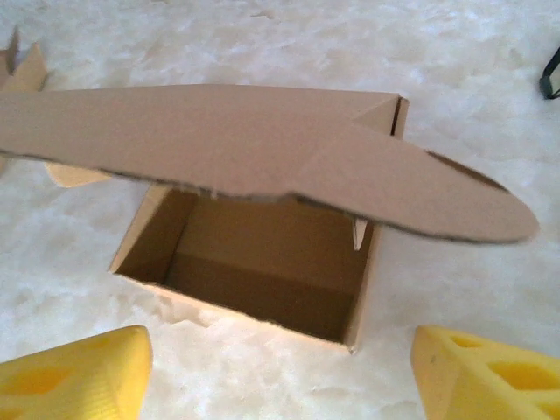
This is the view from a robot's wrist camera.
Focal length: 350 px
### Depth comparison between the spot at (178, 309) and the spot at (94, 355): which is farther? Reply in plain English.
As for the spot at (178, 309) and the spot at (94, 355), the farther away is the spot at (178, 309).

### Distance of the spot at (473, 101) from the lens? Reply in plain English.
Measured from the camera, the spot at (473, 101) is 26.0 cm away.

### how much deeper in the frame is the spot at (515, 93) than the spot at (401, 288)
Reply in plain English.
The spot at (515, 93) is more remote from the camera than the spot at (401, 288) by 4.1 cm.

